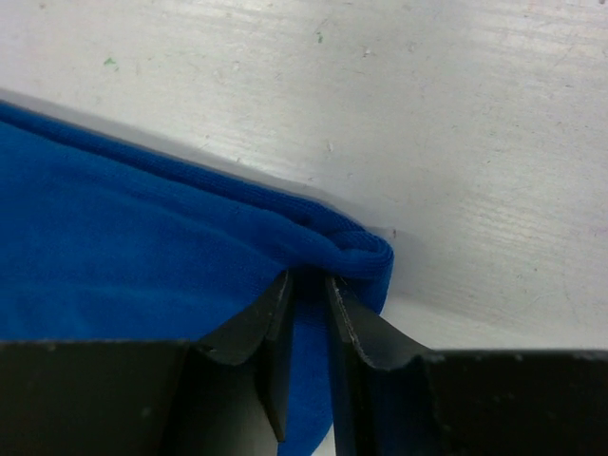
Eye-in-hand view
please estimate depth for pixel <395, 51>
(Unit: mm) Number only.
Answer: 122
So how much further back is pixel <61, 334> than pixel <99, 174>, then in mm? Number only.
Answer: 50
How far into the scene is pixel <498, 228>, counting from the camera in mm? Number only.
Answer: 139
